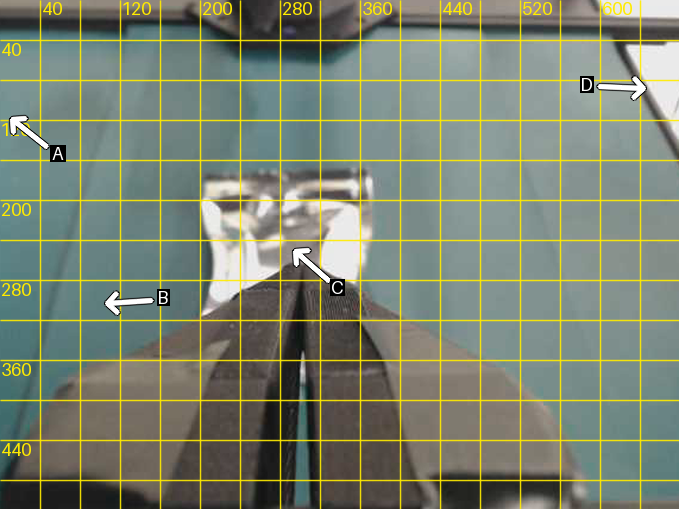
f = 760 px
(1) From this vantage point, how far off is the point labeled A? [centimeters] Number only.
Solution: 65.8
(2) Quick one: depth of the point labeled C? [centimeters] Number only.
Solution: 54.5
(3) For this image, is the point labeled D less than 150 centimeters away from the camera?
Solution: Yes.
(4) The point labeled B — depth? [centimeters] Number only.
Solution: 50.7
